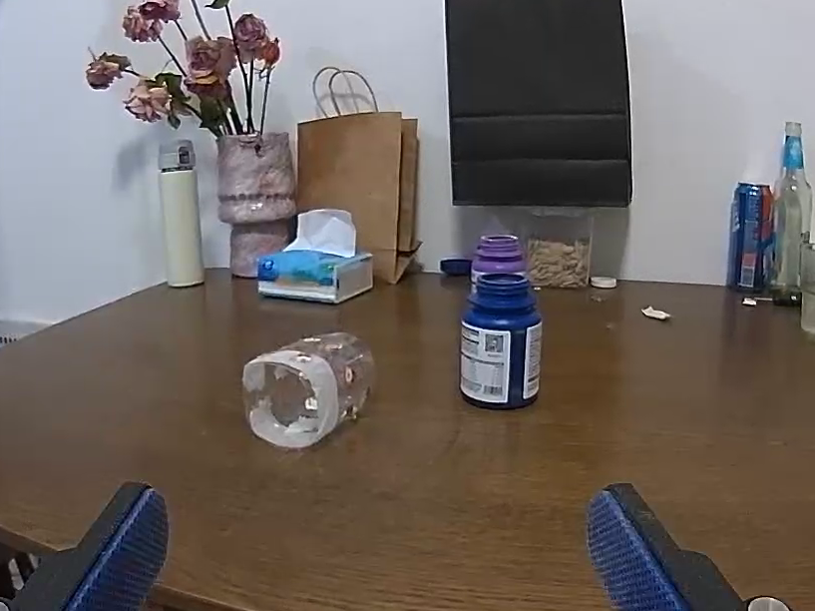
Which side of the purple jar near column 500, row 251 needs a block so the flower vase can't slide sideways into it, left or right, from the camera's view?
left
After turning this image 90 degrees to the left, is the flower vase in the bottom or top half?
bottom
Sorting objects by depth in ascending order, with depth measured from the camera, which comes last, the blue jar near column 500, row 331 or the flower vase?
the flower vase
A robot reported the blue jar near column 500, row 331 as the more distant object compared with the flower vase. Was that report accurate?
no
